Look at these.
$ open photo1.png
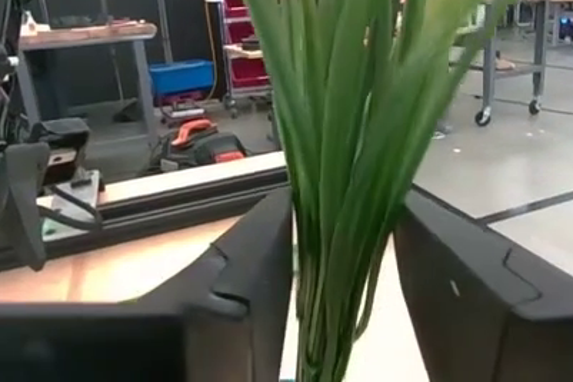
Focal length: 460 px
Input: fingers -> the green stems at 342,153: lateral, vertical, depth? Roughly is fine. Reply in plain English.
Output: To get to the green stems at 342,153: 0.00 m left, 0.02 m up and 0.01 m back.
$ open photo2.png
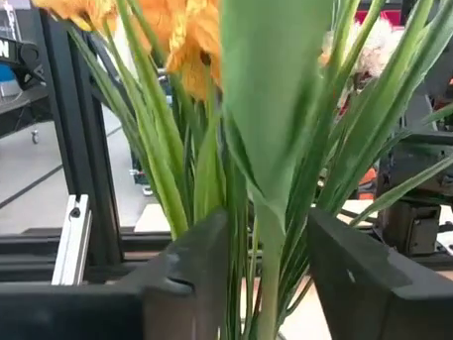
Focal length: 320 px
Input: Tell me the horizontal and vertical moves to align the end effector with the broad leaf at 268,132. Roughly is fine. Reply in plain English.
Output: Move the gripper 0.00 m left and 0.03 m up.
